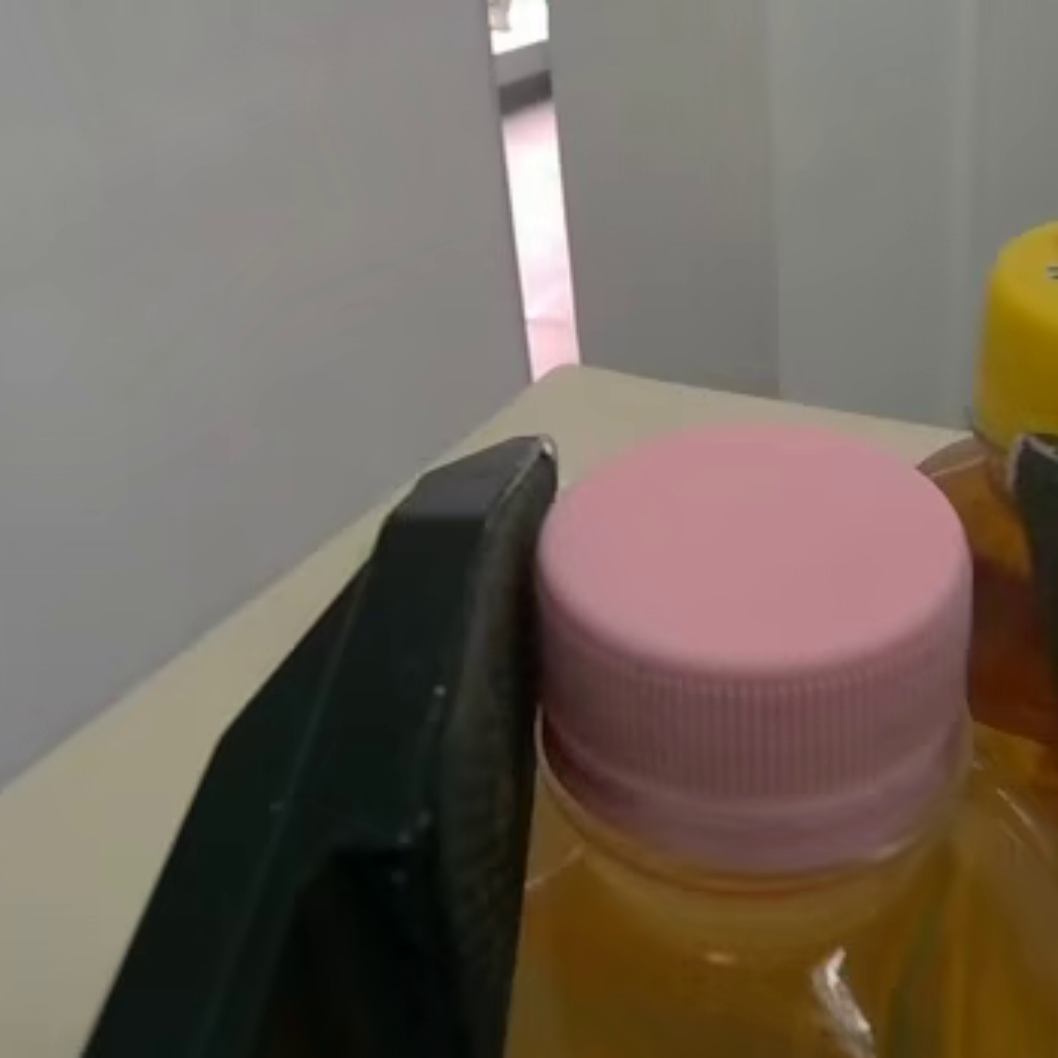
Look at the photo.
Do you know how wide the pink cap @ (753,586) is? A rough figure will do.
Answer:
3 centimeters.
